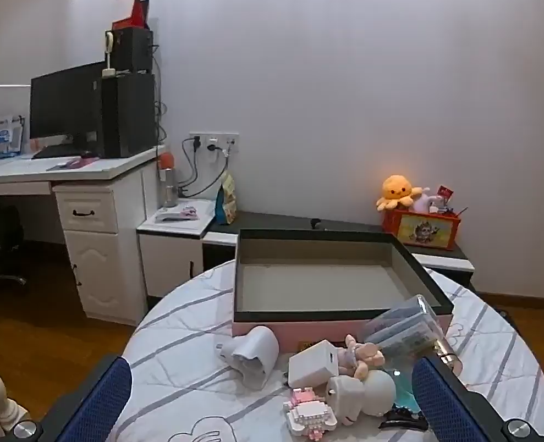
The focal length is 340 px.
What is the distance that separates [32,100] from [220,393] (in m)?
1.915

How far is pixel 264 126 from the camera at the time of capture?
1.564 metres

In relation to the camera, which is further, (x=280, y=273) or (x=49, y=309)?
(x=49, y=309)

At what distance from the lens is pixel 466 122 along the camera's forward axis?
4.648 ft

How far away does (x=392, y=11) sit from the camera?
1290mm

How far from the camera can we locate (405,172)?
1.547 meters

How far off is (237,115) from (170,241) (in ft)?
2.182

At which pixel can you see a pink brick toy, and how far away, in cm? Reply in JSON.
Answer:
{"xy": [309, 414], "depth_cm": 26.8}

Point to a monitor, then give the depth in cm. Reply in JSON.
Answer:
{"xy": [68, 108], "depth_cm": 145.3}

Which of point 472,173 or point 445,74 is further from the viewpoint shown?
point 472,173

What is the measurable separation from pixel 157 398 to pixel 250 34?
1534 millimetres

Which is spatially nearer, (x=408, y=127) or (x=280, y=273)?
(x=280, y=273)

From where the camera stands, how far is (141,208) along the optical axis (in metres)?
1.424

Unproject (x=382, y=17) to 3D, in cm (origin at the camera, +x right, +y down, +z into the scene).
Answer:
(50.4, -95.7, 130.8)

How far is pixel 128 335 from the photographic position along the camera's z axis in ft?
4.464

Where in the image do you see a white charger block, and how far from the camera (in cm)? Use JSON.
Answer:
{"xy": [313, 364], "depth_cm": 31.9}

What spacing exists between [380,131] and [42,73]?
1.948m

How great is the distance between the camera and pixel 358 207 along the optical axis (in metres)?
1.639

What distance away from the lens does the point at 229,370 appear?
0.345m

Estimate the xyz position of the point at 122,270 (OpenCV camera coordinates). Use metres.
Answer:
(-0.624, 0.196, 1.307)
